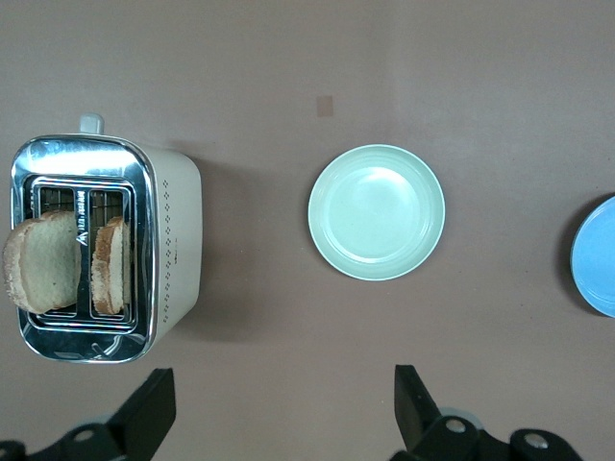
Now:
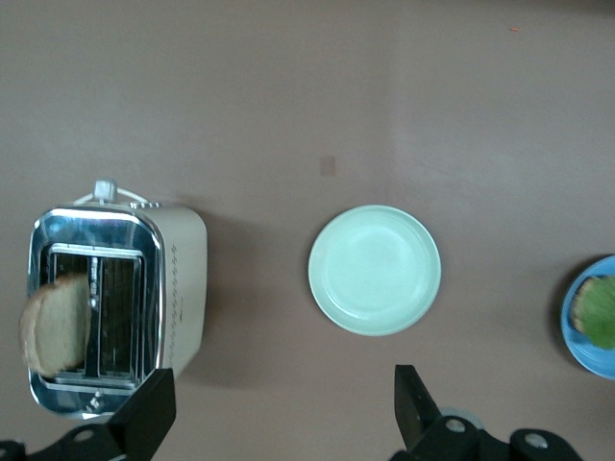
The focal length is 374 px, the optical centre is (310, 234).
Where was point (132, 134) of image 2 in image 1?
[119, 78]
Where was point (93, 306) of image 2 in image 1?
[82, 243]
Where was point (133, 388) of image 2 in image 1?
[127, 328]
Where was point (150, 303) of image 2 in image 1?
[142, 239]
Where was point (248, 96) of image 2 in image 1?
[239, 33]
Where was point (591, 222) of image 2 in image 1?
[601, 158]
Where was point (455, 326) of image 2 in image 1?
[461, 271]
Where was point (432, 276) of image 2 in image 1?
[437, 218]
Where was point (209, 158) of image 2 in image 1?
[200, 101]
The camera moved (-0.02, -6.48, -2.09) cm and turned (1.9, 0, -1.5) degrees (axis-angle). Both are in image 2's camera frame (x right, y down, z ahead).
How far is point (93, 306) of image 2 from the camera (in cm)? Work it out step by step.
Same point in image 1: (82, 243)
Lens distortion: small
With the camera's turn undone = (82, 243) rotated by (-1.9, 0, 1.5) degrees = (81, 249)
Disparity in y = 249 - 306 = -57 px
Pixels from centre = 249 - 234 = 15 px
Depth = (focal length × move down - pixels from centre × move ahead) / disparity = (374 × (-6.48) - 15 × (-2.09)) / (-57) = (-2423.52 - (-31.35)) / (-57) = -2392.17 / (-57) = 42.0 cm
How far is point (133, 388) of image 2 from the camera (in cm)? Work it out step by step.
Same point in image 1: (127, 328)
Lens distortion: small
With the camera's turn undone = (127, 328) rotated by (-1.9, 0, 1.5) degrees = (123, 336)
Disparity in y = 336 - 388 = -52 px
Pixels from centre = 336 - 234 = 102 px
Depth = (focal length × move down - pixels from centre × move ahead) / disparity = (374 × (-6.48) - 102 × (-2.09)) / (-52) = (-2423.52 - (-213.18)) / (-52) = -2210.34 / (-52) = 42.5 cm
